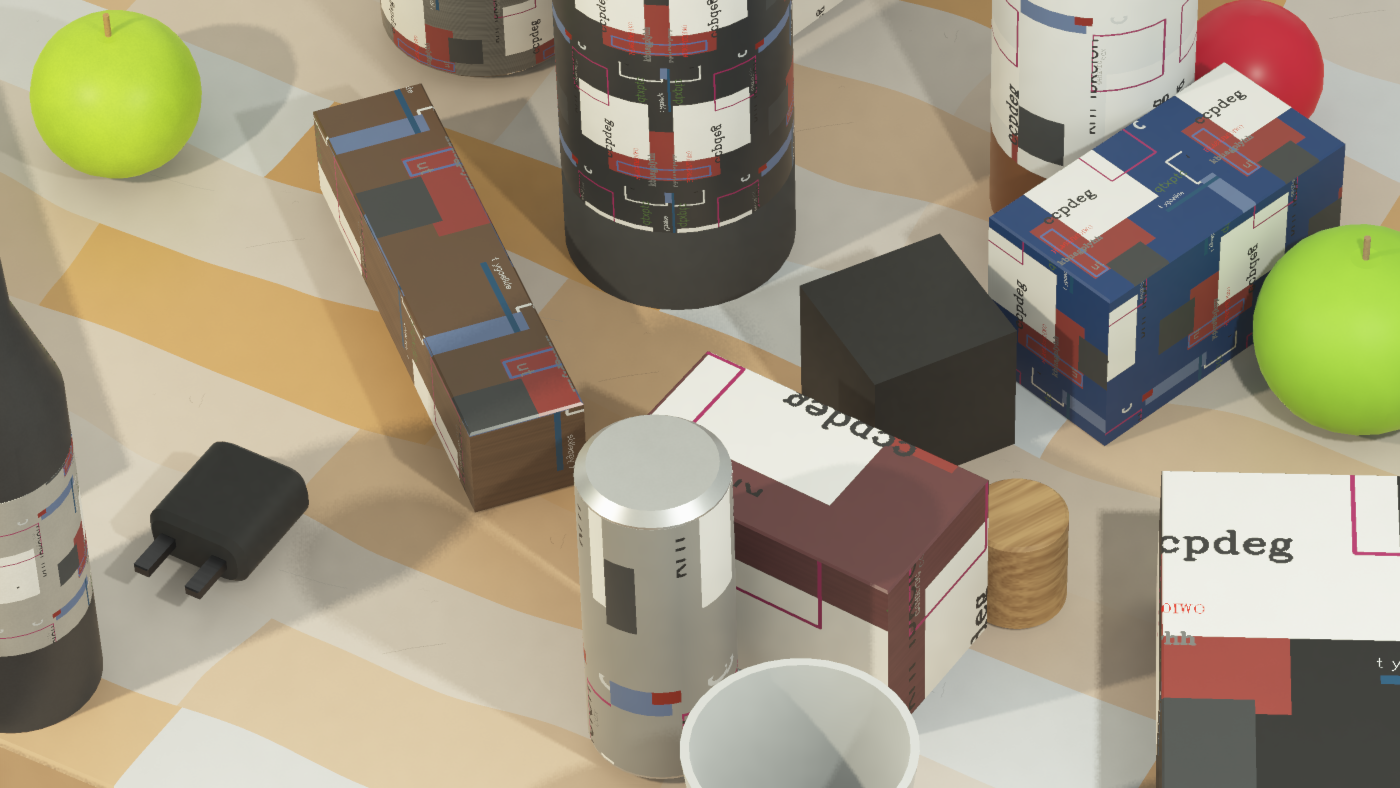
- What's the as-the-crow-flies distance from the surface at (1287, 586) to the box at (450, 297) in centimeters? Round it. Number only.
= 34
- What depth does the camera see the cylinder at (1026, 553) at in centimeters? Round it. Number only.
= 208
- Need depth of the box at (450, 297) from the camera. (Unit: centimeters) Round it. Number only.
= 218
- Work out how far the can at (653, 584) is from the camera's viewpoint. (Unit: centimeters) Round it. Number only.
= 199
